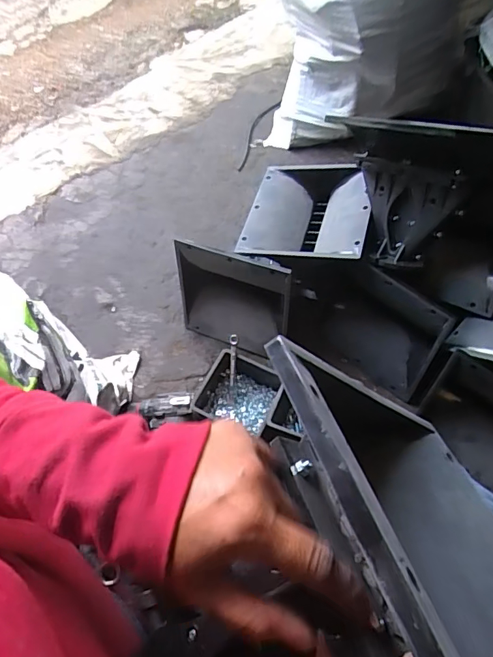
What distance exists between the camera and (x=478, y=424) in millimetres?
772

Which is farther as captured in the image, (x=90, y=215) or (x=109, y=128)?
(x=109, y=128)

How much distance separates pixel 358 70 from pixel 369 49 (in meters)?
0.061

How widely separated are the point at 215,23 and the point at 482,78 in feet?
4.983

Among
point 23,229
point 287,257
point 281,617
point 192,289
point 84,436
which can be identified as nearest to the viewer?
point 281,617

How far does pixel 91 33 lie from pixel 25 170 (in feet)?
3.883

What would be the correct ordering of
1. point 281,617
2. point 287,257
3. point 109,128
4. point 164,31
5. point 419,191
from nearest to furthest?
point 281,617
point 419,191
point 287,257
point 109,128
point 164,31

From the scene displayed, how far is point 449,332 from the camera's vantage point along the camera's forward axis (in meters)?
0.776

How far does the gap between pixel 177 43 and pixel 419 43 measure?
123.0 centimetres

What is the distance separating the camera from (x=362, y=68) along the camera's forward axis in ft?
3.683

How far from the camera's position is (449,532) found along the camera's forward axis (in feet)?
1.005

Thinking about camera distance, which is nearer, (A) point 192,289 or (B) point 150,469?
(B) point 150,469

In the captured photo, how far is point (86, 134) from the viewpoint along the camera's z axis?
1.486m

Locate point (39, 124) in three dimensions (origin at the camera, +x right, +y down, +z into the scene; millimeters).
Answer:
(-739, -730, 1670)

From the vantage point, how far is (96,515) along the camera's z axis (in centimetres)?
22.7

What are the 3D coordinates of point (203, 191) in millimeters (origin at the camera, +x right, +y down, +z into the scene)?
(-116, -370, 1266)

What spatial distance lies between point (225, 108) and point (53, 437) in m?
1.446

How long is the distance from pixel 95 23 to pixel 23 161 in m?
1.214

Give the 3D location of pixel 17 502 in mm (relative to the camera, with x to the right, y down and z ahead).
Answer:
(-120, 91, 245)

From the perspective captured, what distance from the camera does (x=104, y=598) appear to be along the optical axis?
1.133 feet

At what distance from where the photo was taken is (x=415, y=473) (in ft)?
1.092

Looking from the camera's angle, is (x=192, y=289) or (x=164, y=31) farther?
(x=164, y=31)

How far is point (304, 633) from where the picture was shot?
0.734 feet
